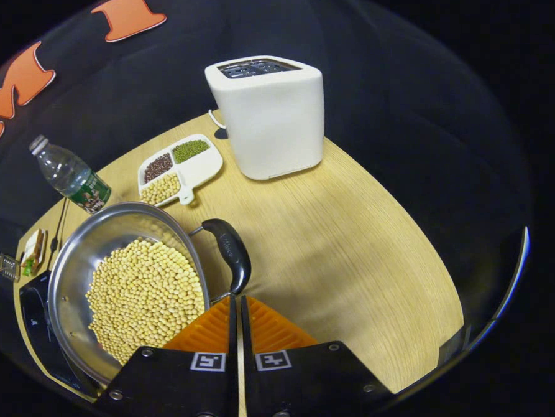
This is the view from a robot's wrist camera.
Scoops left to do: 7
(1) Guess how far the spot at (186, 178) is from the lens.
Solution: around 0.274 meters
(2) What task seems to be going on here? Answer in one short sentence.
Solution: The gripper seems to be handling a metal pan of soybeans.
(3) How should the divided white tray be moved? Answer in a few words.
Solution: Keep it level to avoid spills.
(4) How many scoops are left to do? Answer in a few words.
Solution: 7 scoops
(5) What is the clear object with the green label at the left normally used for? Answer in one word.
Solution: Drinking
